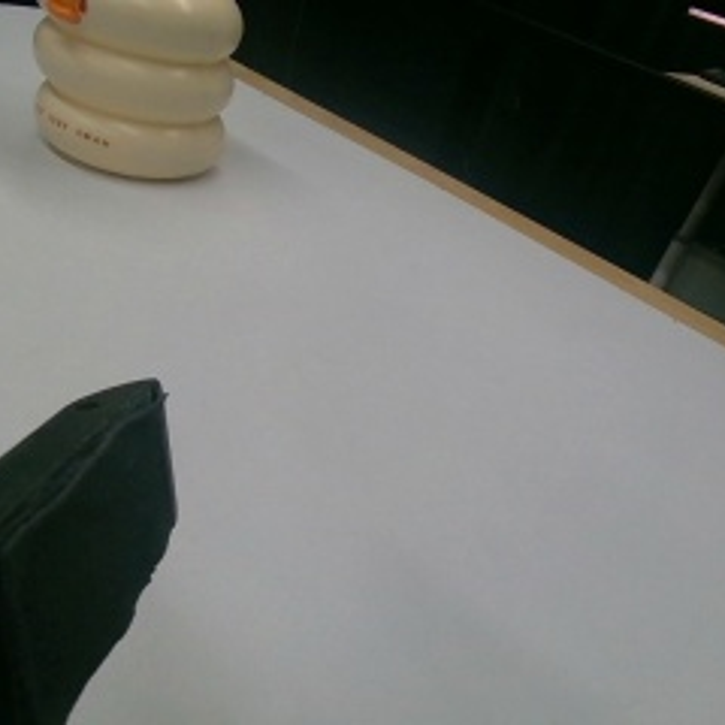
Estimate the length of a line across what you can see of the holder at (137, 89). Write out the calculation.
Actual size ≈ 10.1 cm
Opposite edges: (37, 90), (231, 90)
Size in pixels = 231 - 37 = 194 px
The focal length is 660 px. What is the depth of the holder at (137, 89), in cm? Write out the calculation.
Distance = focal length · actual size / size in pixels = 660 · 10.1 / 194 = 34.4 cm
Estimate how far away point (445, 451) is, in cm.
25.5
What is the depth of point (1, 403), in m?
0.208
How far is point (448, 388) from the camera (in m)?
0.291
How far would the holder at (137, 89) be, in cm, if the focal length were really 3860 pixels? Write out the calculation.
Distance = focal length · actual size / size in pixels = 3860 · 10.1 / 194 = 201.0 cm
